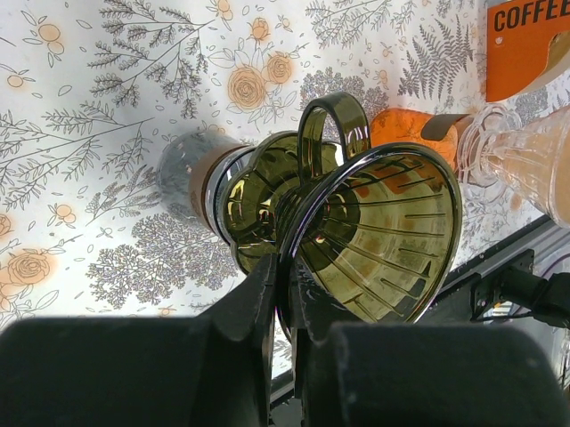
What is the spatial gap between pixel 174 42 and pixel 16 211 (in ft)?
0.599

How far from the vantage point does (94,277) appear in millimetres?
298

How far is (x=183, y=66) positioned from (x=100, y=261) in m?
0.182

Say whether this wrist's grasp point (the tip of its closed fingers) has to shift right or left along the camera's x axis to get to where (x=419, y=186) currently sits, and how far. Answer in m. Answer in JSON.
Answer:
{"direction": "right", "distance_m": 0.068}

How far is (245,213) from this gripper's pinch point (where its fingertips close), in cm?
5.2

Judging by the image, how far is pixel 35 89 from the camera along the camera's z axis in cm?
25.0

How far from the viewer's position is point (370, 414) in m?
0.034

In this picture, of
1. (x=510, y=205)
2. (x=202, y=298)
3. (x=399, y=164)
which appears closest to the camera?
(x=399, y=164)

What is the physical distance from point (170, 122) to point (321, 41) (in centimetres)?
18.1

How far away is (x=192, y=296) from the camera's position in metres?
0.348

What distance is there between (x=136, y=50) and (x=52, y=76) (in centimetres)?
6.5

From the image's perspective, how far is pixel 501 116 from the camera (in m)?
0.324

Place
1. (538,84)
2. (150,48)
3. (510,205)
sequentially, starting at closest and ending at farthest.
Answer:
(150,48), (538,84), (510,205)

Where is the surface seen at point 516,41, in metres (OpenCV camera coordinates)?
(0.314, -0.240, 0.469)

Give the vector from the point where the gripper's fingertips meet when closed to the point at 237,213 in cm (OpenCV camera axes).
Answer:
(-2.5, -2.1, 4.4)

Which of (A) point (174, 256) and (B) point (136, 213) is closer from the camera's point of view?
(B) point (136, 213)

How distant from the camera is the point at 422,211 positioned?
180 mm

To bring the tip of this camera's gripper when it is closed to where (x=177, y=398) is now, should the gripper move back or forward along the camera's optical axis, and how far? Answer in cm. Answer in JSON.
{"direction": "back", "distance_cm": 11.2}

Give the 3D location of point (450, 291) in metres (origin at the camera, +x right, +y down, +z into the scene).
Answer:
(0.280, 0.127, 0.589)

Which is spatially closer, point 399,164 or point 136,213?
point 399,164

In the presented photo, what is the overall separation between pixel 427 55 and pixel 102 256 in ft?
1.451

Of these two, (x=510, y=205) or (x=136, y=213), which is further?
(x=510, y=205)

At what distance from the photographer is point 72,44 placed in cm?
25.5

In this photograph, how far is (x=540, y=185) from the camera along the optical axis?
258 millimetres

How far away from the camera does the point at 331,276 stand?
195 millimetres

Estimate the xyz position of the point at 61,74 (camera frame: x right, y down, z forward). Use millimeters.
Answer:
(-168, -106, 255)

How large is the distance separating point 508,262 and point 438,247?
583 millimetres
